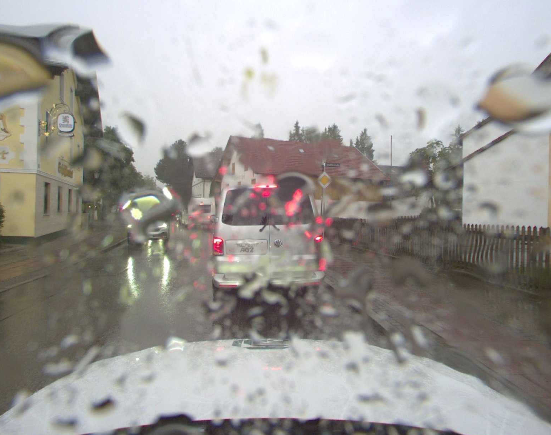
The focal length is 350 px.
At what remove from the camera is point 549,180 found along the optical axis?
27.2 ft

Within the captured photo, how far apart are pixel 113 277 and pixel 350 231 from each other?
8442 millimetres

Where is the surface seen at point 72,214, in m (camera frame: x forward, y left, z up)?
(19.86, 12.15, 0.19)

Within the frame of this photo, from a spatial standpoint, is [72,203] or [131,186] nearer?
[72,203]

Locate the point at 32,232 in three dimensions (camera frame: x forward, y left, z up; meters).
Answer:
(12.63, 9.32, -0.56)

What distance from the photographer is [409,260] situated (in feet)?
30.1

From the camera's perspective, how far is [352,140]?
15.3 metres

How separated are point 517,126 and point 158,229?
22626 mm

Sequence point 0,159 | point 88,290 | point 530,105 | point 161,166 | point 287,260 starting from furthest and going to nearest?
1. point 161,166
2. point 0,159
3. point 530,105
4. point 88,290
5. point 287,260

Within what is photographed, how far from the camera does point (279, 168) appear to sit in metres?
33.2

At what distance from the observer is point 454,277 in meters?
7.29

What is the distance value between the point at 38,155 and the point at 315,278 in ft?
41.5

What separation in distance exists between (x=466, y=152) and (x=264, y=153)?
1786cm

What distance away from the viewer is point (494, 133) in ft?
77.5

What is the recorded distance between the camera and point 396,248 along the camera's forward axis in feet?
32.1

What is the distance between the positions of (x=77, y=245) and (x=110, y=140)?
1852 centimetres

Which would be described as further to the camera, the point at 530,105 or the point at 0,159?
the point at 0,159

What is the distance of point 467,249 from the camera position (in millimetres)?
7050

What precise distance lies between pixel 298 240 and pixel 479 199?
61.9 feet

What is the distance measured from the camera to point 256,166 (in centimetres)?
3231

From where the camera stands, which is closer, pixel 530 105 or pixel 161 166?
pixel 530 105

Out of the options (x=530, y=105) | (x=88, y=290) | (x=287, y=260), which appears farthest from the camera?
(x=530, y=105)

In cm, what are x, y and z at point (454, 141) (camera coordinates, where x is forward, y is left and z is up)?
(2531, -1263, 537)
